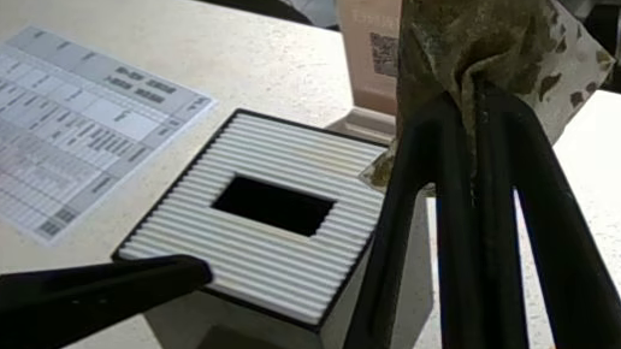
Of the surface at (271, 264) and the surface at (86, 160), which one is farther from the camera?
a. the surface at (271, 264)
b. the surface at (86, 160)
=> b.
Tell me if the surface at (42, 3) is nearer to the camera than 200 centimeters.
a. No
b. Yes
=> b.
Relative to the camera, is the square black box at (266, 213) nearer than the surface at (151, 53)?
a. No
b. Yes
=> b.
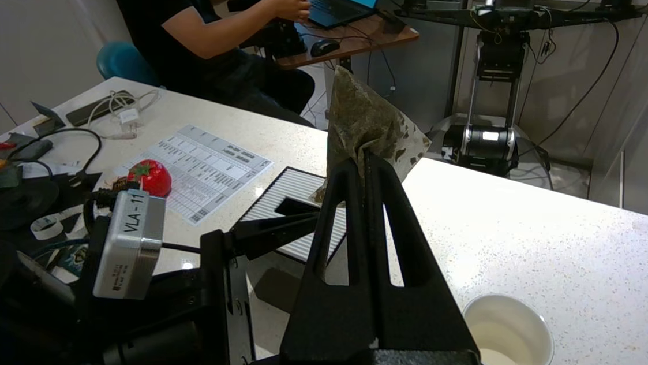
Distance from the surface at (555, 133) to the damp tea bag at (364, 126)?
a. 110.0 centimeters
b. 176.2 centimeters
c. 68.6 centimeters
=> b.
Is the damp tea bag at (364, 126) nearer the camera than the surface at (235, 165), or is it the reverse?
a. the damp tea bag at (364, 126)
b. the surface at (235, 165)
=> a.
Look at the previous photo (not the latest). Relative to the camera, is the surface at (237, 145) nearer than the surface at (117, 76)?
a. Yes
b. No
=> a.
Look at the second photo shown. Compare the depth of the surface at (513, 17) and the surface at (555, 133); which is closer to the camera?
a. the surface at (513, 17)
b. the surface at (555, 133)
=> a.
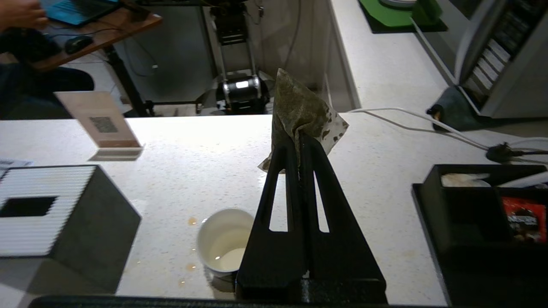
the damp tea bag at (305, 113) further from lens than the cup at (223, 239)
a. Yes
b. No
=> b.
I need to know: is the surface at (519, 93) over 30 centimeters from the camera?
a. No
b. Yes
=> b.
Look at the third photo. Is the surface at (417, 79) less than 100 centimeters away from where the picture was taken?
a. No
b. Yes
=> b.
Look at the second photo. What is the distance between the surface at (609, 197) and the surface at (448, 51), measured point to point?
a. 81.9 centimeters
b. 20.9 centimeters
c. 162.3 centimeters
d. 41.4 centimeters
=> a.
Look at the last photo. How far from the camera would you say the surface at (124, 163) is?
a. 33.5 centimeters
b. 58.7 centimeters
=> b.
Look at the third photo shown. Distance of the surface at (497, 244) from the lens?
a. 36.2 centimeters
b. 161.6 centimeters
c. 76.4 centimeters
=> a.
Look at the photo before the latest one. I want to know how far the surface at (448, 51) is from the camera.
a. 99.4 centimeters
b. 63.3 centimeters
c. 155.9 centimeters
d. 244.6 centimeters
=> c.
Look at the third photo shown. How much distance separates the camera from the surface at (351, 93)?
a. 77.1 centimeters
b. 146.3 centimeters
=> a.
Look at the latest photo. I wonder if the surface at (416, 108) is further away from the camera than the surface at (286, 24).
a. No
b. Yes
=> a.
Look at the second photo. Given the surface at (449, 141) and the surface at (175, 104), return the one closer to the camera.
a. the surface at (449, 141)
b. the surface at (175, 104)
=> b.
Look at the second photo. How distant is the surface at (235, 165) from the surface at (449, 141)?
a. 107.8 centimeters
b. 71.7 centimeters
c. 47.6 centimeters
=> a.
